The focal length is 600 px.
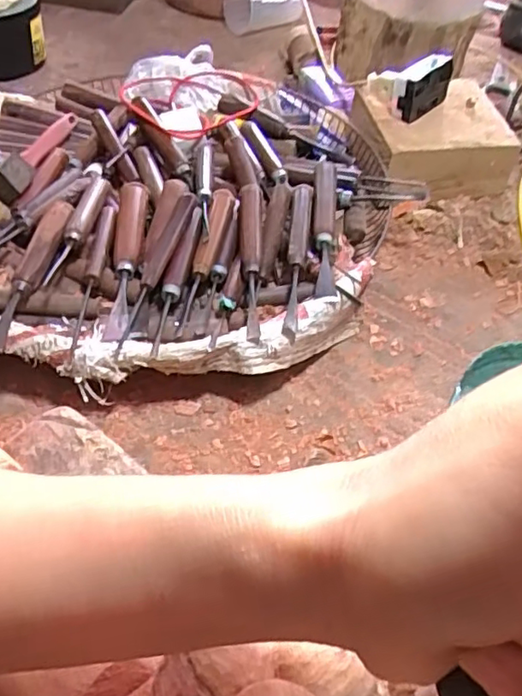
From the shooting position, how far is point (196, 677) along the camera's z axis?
169mm

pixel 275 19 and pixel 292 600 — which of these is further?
pixel 275 19

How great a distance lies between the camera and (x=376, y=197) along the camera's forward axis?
0.650m

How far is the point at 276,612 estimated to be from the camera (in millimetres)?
123

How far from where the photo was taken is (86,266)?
55.5cm

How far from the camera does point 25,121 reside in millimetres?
693

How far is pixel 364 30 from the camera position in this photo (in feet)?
2.887

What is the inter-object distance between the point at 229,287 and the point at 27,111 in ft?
1.187

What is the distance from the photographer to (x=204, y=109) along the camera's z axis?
75.9 centimetres

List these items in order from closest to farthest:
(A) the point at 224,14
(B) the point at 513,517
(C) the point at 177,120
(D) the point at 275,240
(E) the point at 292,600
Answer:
(B) the point at 513,517
(E) the point at 292,600
(D) the point at 275,240
(C) the point at 177,120
(A) the point at 224,14

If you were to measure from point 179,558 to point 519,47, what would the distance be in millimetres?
1180

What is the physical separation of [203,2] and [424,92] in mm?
555

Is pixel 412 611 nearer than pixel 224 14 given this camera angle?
Yes

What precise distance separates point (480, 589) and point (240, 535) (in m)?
0.048

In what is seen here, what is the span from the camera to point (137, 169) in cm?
65.6

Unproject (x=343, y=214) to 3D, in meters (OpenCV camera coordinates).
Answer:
(0.086, -0.140, 0.648)

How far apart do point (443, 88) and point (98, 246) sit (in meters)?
0.455

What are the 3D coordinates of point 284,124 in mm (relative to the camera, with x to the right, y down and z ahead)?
(27, -264, 730)

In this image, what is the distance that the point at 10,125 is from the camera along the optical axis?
68.6 cm

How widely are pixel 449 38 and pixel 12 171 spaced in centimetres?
62.4

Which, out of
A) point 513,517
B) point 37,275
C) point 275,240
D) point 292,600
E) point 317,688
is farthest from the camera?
point 275,240

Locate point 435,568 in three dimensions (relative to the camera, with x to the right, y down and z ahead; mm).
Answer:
(28, 35, 97)

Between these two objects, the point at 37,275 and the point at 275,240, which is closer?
the point at 37,275
